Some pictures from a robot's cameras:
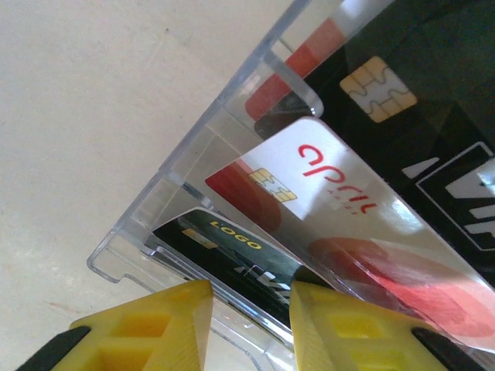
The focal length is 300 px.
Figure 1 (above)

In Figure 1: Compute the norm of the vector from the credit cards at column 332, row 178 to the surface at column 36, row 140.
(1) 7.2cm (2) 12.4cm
(2)
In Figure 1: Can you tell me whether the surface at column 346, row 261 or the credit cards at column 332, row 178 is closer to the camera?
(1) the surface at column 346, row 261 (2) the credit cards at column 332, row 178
(2)
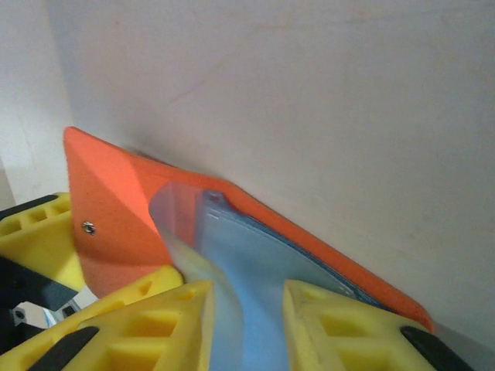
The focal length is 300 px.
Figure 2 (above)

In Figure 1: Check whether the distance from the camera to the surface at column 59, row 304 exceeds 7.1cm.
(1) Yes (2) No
(1)
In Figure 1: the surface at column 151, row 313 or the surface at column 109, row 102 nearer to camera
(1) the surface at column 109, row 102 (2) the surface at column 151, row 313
(2)
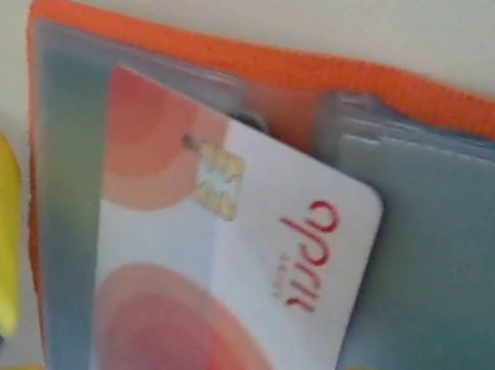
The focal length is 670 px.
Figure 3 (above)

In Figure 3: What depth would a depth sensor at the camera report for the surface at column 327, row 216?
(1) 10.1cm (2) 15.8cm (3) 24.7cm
(1)
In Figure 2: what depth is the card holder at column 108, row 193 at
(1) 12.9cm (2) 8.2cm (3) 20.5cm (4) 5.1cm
(1)
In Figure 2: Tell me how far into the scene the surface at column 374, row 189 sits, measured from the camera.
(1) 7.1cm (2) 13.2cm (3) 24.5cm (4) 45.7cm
(1)
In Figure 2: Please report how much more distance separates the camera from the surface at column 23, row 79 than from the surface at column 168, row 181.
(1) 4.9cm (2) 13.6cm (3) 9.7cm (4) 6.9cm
(2)
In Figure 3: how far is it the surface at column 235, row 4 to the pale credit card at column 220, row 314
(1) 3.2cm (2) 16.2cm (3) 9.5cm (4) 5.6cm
(4)
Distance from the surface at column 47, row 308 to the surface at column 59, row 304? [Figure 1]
0.6cm.
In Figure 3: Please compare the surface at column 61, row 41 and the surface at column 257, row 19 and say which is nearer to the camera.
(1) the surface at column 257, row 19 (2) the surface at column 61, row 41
(1)
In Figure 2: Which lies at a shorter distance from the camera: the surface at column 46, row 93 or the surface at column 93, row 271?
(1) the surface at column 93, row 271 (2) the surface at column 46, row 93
(1)
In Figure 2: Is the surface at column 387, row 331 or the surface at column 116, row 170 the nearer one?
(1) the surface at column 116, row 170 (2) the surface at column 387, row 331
(2)
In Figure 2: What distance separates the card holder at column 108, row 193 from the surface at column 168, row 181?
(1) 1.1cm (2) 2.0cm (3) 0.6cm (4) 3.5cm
(4)
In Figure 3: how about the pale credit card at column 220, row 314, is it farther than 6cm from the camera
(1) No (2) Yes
(2)
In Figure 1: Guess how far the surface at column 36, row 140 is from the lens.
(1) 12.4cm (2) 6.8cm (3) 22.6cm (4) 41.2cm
(1)
